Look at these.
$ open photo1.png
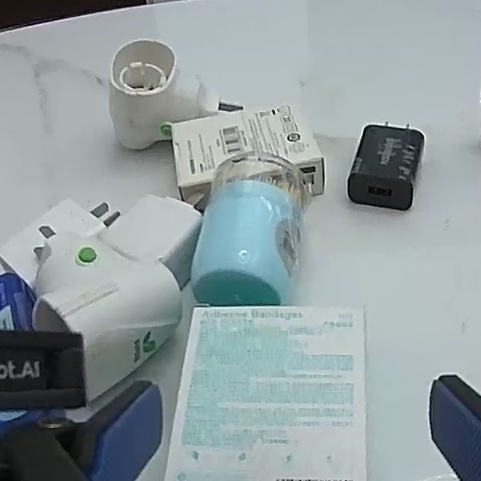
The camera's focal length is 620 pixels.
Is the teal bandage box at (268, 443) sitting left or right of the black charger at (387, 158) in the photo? left
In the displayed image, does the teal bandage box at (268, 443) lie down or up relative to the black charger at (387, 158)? down
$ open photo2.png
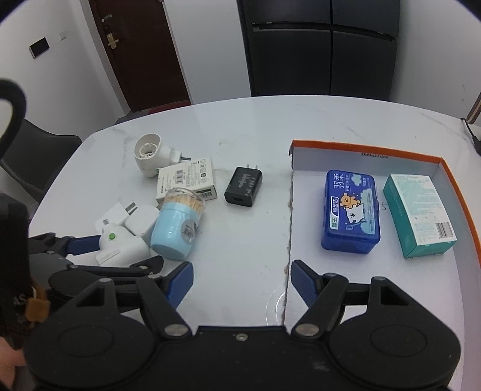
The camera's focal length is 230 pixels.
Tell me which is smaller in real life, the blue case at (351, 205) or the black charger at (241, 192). the black charger
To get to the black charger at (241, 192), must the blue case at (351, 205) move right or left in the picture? left
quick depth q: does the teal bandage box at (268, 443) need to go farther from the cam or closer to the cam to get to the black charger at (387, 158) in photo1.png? farther
